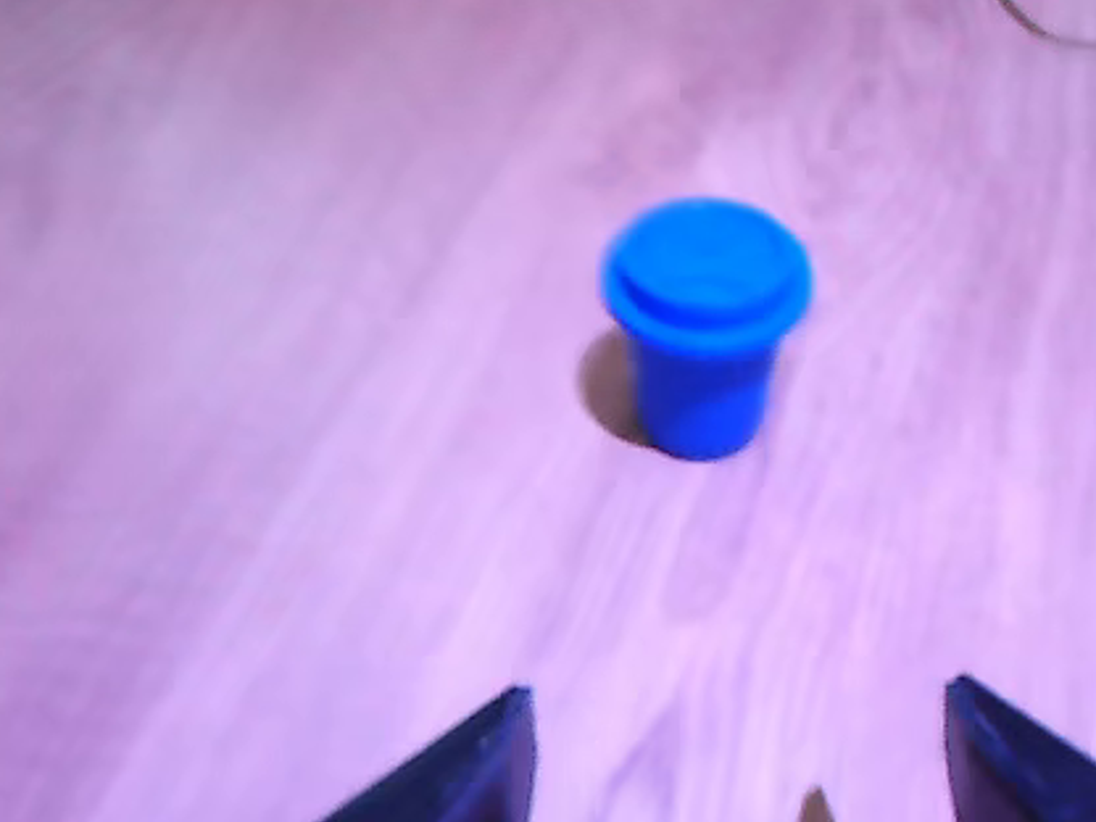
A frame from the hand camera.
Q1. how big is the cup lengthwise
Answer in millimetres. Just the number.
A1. 46

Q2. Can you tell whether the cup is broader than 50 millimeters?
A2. No.

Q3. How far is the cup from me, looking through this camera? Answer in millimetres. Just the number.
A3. 200

